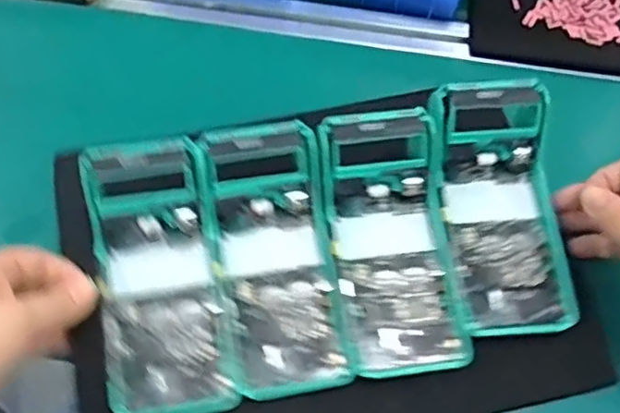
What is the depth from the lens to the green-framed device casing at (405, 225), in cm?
42.7
